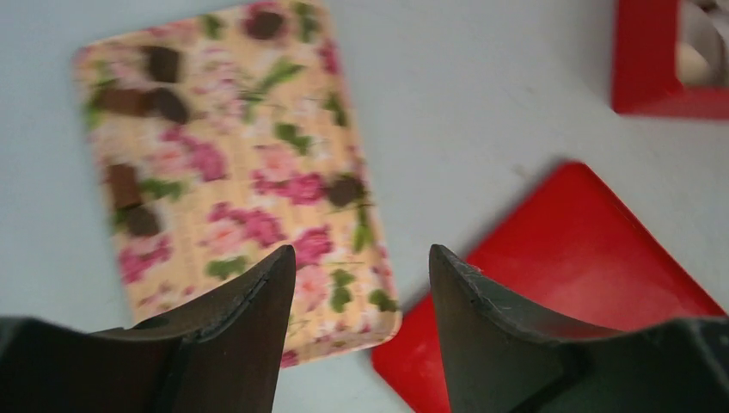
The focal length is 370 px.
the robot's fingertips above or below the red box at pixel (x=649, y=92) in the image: below
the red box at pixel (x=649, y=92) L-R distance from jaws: right 0.22 meters
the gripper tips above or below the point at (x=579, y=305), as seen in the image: above
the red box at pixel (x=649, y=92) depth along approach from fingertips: 0.16 meters
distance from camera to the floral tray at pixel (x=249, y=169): 0.31 meters
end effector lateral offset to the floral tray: left 0.10 meters
